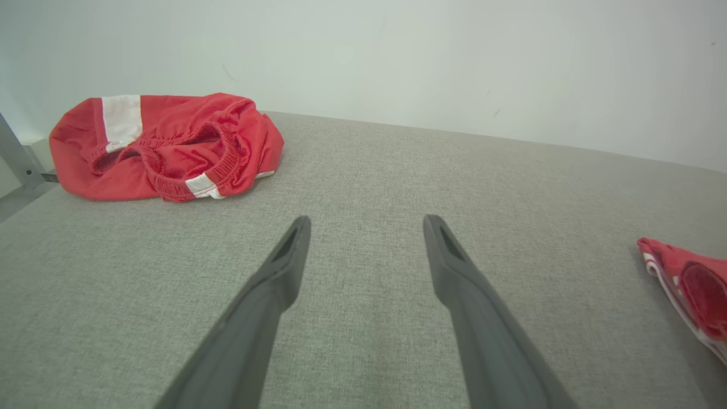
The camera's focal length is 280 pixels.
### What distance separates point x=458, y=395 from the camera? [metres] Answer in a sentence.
Measured from the camera, point x=458, y=395 is 0.151 m away.

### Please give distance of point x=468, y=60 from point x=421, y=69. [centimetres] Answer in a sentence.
The Euclidean distance from point x=468, y=60 to point x=421, y=69 measures 9.2 cm.

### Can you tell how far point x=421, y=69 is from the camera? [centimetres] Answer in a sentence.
The distance from the camera to point x=421, y=69 is 54.5 cm.

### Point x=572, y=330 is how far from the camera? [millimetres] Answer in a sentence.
From where the picture was taken, point x=572, y=330 is about 179 mm away.

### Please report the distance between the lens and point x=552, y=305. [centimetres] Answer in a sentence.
Along the camera's viewing axis, point x=552, y=305 is 19.1 cm out.

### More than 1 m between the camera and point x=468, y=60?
nope

